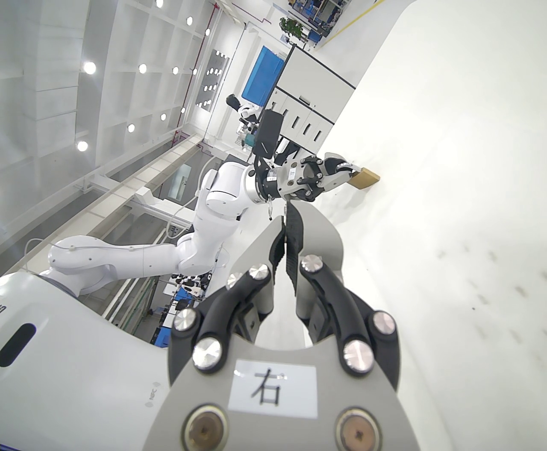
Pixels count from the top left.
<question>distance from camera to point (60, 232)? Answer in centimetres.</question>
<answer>326</answer>
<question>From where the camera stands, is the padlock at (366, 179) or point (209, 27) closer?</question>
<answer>padlock at (366, 179)</answer>
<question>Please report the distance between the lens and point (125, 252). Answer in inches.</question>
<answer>19</answer>
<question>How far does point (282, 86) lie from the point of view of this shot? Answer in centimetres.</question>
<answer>188</answer>
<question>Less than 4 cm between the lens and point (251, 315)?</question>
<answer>No.</answer>
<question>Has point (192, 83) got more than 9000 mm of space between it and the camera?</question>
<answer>No.</answer>
